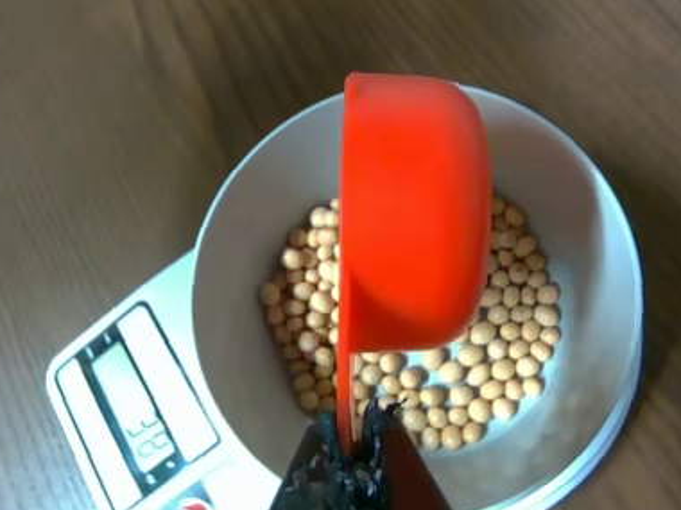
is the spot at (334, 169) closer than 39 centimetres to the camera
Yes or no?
yes
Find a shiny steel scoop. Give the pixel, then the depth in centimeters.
shiny steel scoop not found
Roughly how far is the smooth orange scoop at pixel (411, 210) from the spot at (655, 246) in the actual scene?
16.2 centimetres
